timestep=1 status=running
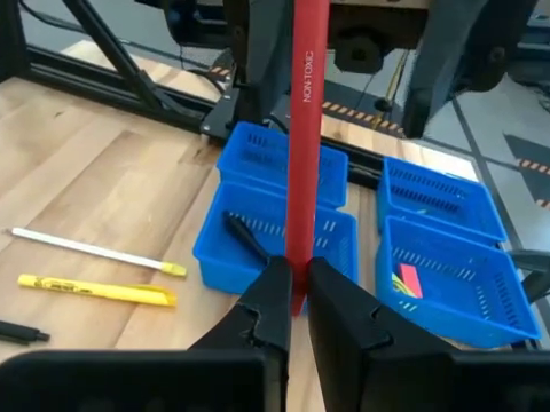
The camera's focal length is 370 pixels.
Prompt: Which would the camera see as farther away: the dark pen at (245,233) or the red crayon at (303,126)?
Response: dark pen

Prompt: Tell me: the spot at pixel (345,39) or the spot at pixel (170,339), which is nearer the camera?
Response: spot at pixel (345,39)

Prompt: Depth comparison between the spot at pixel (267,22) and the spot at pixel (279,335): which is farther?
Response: spot at pixel (267,22)

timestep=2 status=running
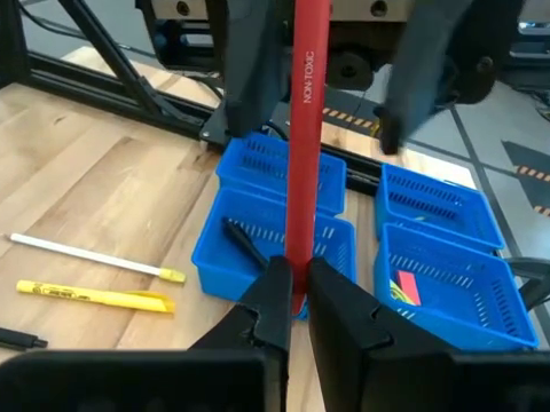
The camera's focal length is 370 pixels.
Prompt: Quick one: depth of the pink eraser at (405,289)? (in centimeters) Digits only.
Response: 42

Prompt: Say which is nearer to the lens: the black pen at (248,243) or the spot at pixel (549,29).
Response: spot at pixel (549,29)

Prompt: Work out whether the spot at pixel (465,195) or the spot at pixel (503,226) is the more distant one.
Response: spot at pixel (503,226)

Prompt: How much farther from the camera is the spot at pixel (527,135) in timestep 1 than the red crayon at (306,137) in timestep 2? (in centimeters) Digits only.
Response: 313

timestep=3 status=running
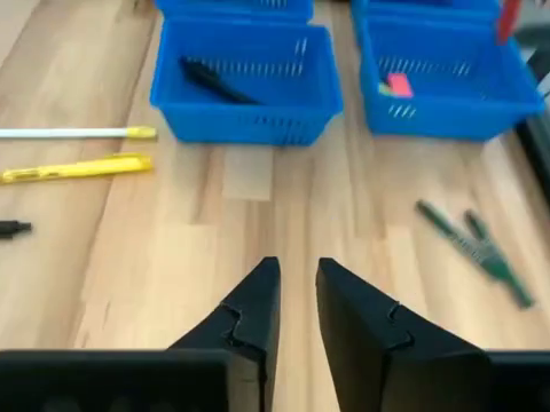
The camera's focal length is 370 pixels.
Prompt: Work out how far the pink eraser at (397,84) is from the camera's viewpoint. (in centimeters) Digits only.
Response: 39

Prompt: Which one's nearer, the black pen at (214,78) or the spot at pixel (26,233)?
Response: spot at pixel (26,233)

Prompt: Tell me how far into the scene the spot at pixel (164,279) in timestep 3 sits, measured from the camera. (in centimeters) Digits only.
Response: 27

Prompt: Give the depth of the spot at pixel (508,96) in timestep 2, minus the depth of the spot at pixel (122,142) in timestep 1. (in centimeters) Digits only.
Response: 362

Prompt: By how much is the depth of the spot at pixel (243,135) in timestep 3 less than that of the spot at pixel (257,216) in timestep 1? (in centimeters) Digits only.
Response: 10

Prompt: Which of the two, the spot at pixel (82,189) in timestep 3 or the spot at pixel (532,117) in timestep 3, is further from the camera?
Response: spot at pixel (532,117) in timestep 3

